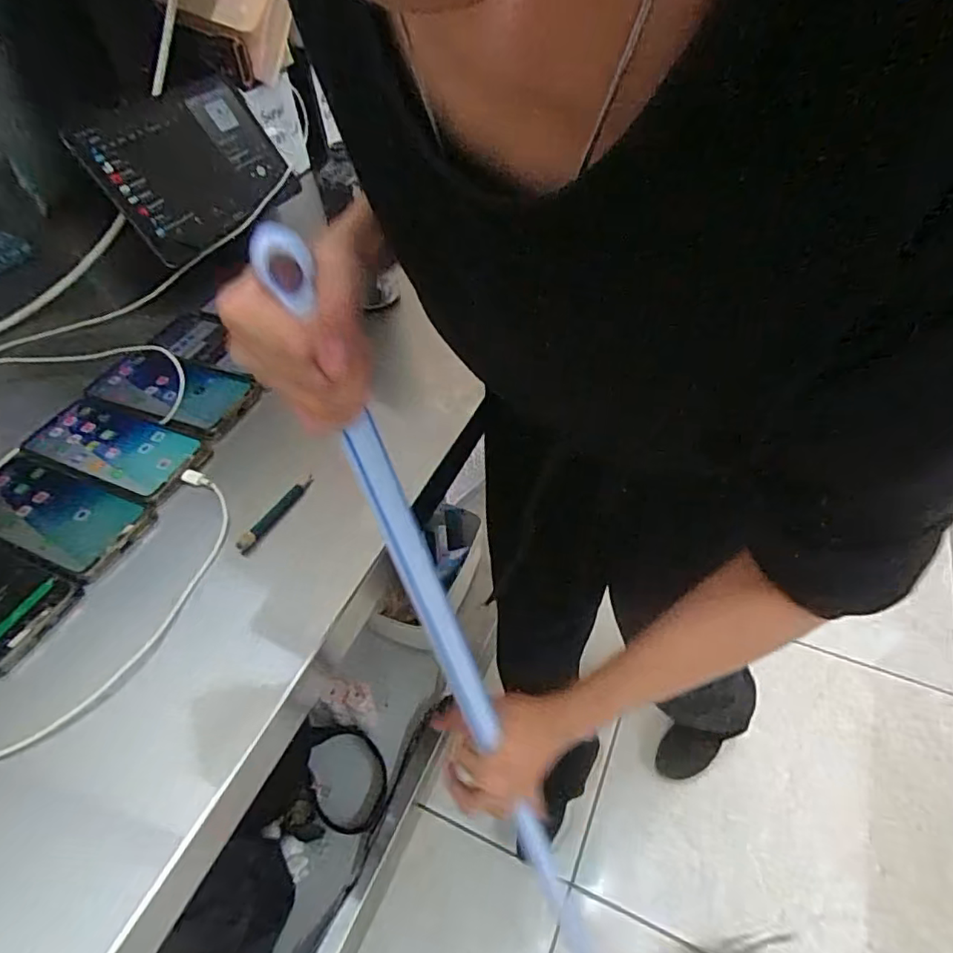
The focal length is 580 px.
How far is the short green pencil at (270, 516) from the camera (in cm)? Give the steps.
Edge pixels: (312, 477), (239, 551)
True size parallel to the image plane ≈ 8.6 cm
Size in pixels = √((312 − 239)² + (551 − 477)²) = 104 px
Depth = focal length × true size / size in pixels = 580 × 8.6 / 104 = 48.0 cm
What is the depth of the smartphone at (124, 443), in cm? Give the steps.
Edge pixels: (22, 446), (204, 452)
True size parallel to the image plane ≈ 16.9 cm
Size in pixels = √((204 − 22)² + (452 − 446)²) = 182 px
Depth = focal length × true size / size in pixels = 580 × 16.9 / 182 = 53.9 cm
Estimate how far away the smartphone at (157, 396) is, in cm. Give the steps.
Edge pixels: (111, 366), (244, 412)
True size parallel to the image plane ≈ 14.2 cm
Size in pixels = √((244 − 111)² + (412 − 366)²) = 141 px
Depth = focal length × true size / size in pixels = 580 × 14.2 / 141 = 58.4 cm
